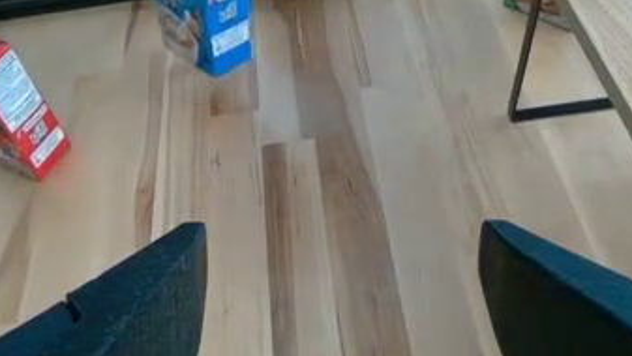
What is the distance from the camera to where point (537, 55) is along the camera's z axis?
535 millimetres

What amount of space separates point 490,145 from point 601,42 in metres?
0.158

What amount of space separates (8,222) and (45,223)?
33 mm

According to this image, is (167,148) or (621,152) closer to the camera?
(621,152)

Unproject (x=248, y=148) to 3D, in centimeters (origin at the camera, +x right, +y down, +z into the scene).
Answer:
(-5.7, -2.5, 50.3)

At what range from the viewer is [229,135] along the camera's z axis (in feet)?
1.683

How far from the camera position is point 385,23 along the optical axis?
577mm

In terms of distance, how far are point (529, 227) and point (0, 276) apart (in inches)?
15.40

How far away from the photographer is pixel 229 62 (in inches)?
19.15

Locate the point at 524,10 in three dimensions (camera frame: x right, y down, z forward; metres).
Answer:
(0.193, -0.157, 0.565)

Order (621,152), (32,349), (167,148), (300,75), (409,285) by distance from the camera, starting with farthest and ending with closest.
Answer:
1. (300,75)
2. (167,148)
3. (621,152)
4. (409,285)
5. (32,349)

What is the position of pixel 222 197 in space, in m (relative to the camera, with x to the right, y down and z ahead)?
(-0.074, 0.015, 0.477)

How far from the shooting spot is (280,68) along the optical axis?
1.819 feet

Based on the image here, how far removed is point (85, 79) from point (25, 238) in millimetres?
174

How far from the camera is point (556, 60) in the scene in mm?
529

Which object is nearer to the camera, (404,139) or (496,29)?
(404,139)

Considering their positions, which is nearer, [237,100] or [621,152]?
[621,152]

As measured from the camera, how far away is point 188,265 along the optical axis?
9.2 cm

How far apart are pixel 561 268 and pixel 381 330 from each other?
0.332 m

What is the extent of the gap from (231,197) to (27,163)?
17.0 cm

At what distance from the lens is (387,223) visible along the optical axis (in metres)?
0.450

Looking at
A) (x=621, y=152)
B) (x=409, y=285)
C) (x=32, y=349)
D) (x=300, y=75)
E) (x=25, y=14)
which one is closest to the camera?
(x=32, y=349)

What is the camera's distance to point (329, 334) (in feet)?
1.333
